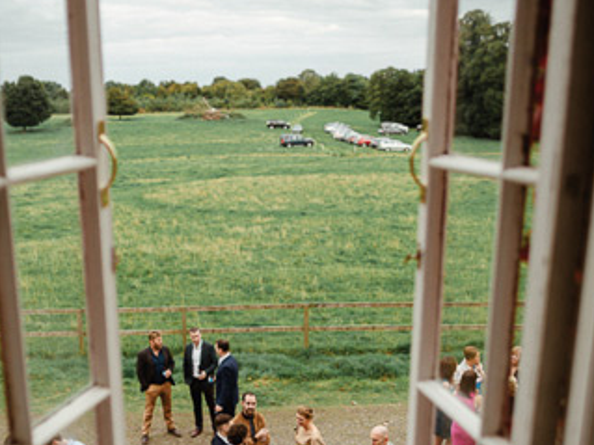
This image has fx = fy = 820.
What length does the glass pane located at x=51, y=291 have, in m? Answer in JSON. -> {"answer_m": 0.43}
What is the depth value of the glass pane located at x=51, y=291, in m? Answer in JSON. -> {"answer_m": 1.58}
